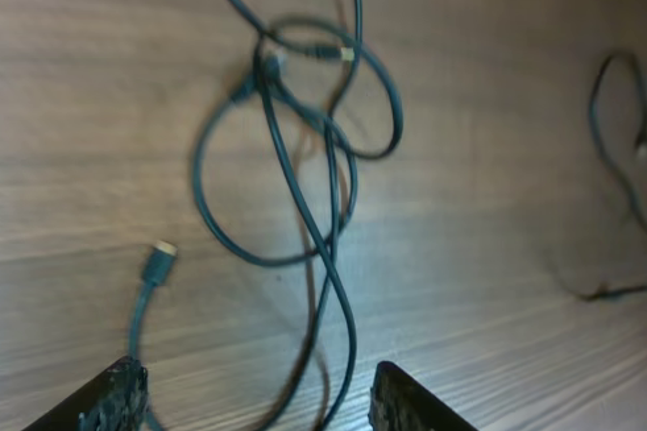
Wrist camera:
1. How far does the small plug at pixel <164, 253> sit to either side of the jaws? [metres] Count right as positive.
-0.063
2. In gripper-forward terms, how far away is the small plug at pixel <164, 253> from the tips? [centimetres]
17.0
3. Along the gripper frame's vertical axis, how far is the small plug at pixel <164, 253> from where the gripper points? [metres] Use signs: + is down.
0.063
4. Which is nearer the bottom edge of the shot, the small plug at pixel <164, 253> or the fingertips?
the fingertips
